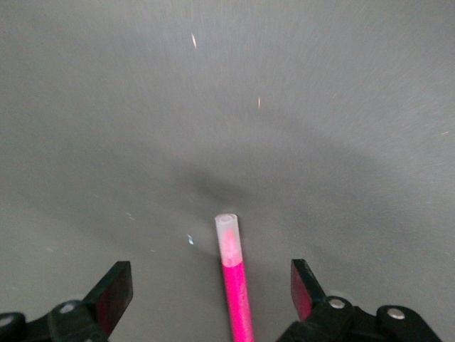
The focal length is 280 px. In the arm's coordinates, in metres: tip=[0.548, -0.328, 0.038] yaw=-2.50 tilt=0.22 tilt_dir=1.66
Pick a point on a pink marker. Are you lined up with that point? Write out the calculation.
Pink marker: pixel (234, 281)
Where the gripper would land: (220, 248)
Gap right in the picture ≈ 0.010 m
Gap up in the picture ≈ -0.026 m
Picture right, in the arm's axes = (cos(yaw), sin(yaw)) = (cos(-2.50), sin(-2.50)) = (-0.801, -0.598)
Picture up, in the arm's axes = (-sin(yaw), cos(yaw)) = (0.598, -0.801)
Move = gap right * picture right + gap up * picture up = 0.010 * (-0.801, -0.598) + (-0.026) * (0.598, -0.801) = (-0.024, 0.015) m
New position = tip + move = (0.548, -0.328) + (-0.024, 0.015) = (0.524, -0.313) m
Length of the move = sqrt((-0.024)^2 + 0.015^2) = 0.028 m
Lined up (within 0.02 m)? 0.028 >= 0.02, so no
